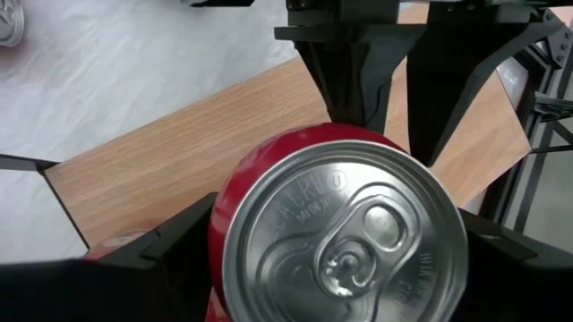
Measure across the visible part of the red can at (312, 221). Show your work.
Real size: about 6.4 cm
Edges: (210, 222), (460, 221)
Apparent size = sqrt((460 - 210)^2 + (222 - 221)^2) = 250 px
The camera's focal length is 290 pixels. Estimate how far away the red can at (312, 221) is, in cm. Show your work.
Distance = focal length * real size / apparent size = 290 * 6.4 / 250 = 7.4 cm
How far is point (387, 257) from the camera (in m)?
0.071
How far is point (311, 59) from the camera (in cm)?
12.0
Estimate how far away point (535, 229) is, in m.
1.511
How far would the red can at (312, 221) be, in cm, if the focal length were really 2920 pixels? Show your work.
Distance = focal length * real size / apparent size = 2920 * 6.4 / 250 = 74.8 cm
